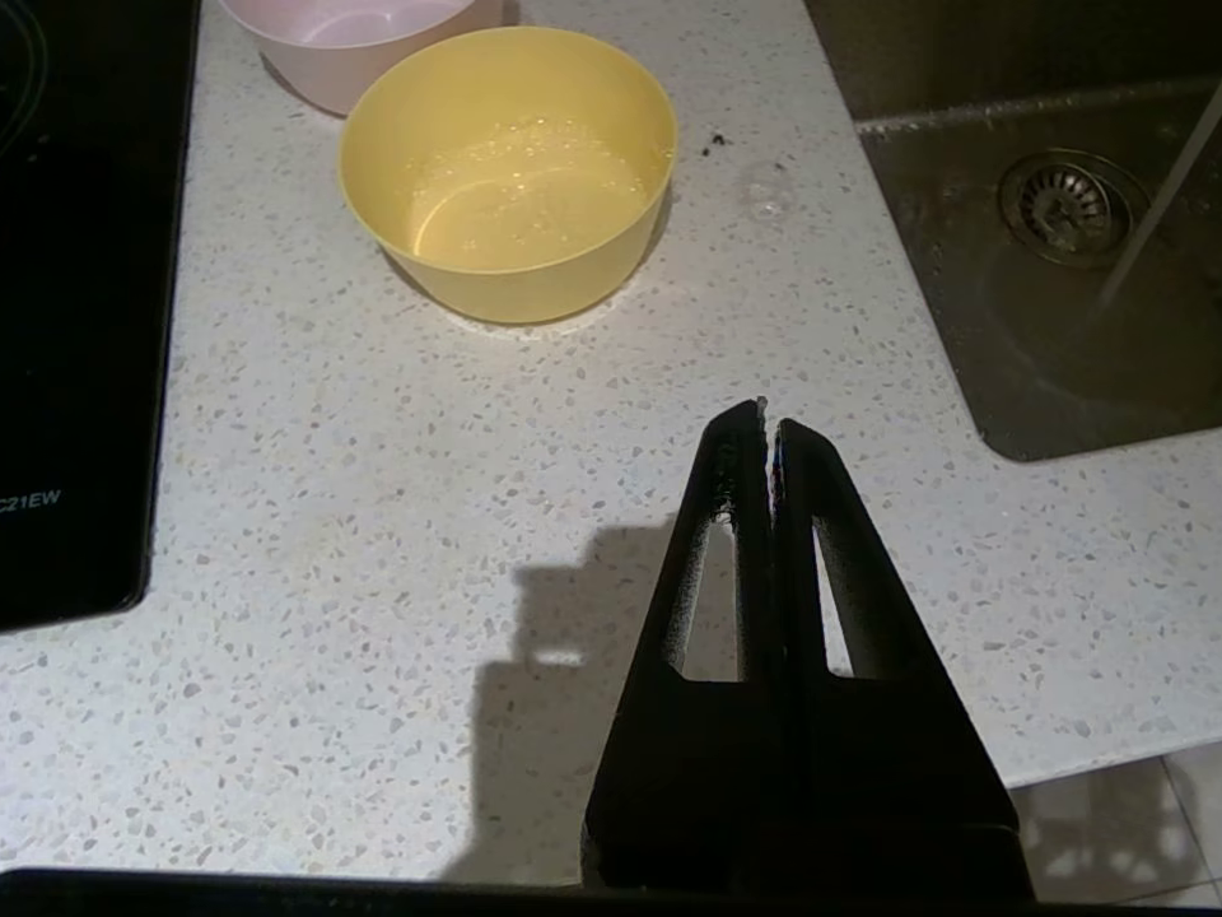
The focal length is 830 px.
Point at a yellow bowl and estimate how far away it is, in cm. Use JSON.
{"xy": [505, 144], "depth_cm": 33.5}
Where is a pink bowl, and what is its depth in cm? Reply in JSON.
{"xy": [341, 52], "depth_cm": 31.8}
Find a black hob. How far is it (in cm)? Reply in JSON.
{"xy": [19, 322], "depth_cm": 30.5}
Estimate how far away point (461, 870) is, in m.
0.234
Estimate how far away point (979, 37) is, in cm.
60.4
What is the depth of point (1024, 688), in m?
0.257
